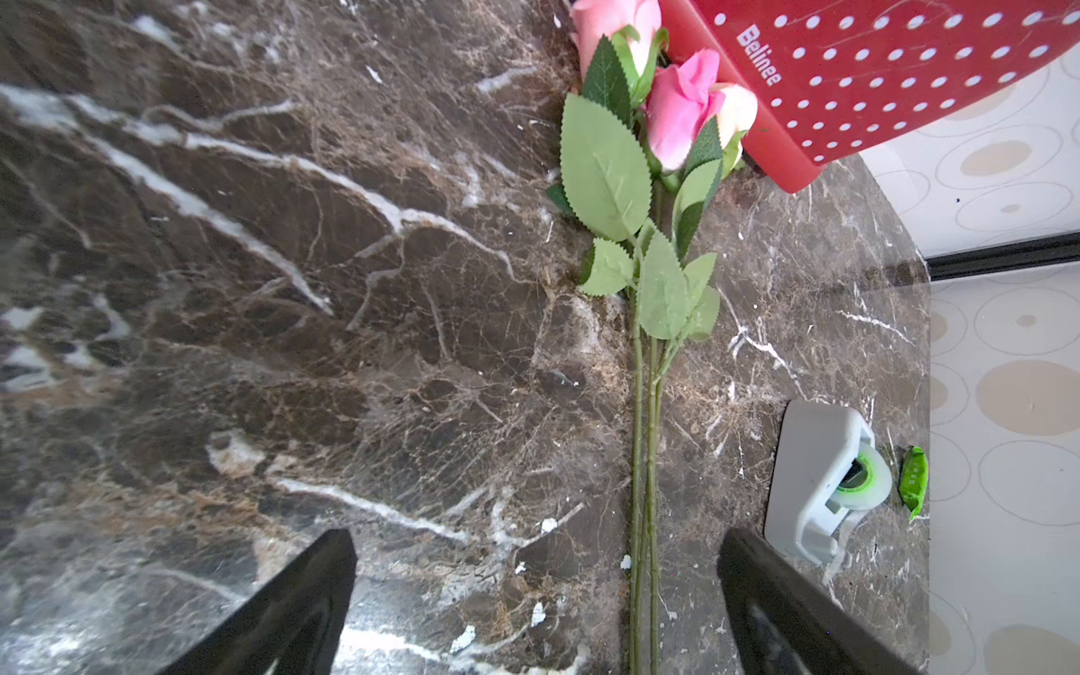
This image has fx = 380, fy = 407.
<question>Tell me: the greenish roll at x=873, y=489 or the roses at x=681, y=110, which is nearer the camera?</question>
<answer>The roses.</answer>
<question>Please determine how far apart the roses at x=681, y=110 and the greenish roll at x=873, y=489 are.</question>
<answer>11.6 in.</answer>
